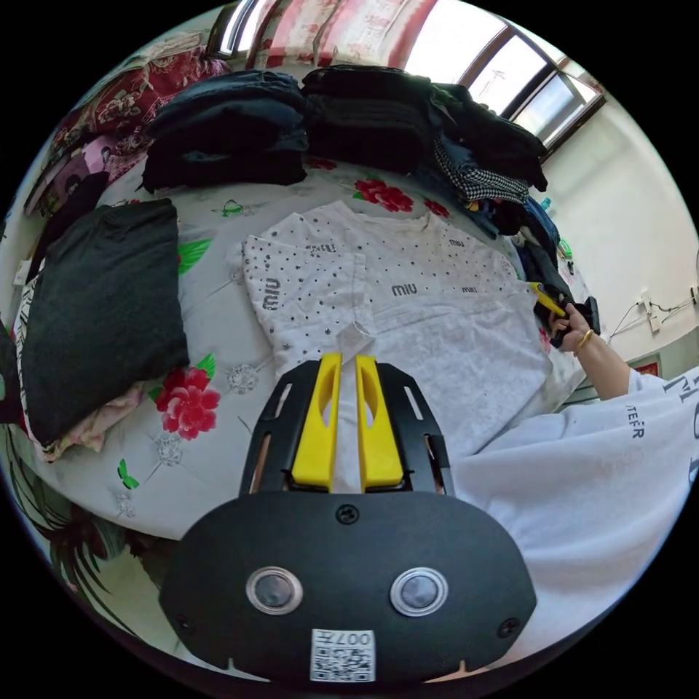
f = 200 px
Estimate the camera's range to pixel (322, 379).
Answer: Depth: 9.9 cm.
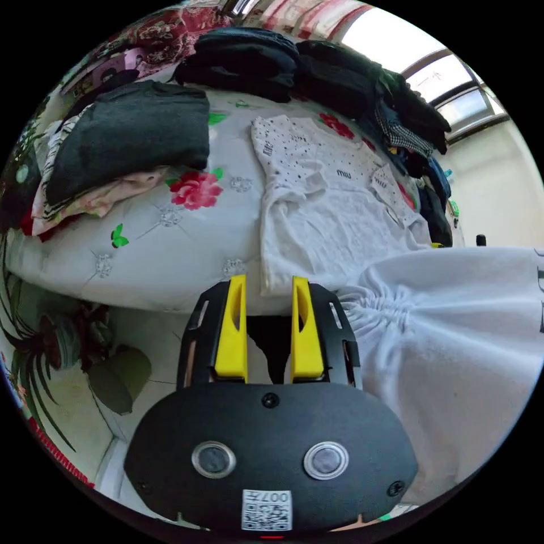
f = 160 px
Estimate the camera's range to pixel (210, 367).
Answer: Depth: 6.0 cm.
